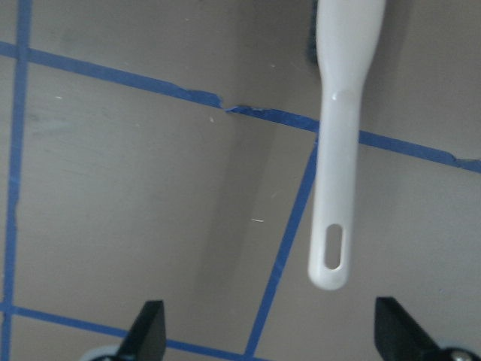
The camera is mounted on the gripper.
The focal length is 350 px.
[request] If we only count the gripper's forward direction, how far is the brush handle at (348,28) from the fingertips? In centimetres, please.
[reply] 4.7cm
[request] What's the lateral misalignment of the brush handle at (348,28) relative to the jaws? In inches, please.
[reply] 1.9in right
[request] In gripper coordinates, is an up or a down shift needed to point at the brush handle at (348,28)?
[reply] up
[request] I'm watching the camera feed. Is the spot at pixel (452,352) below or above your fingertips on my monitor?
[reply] below
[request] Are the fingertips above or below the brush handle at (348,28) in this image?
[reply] below
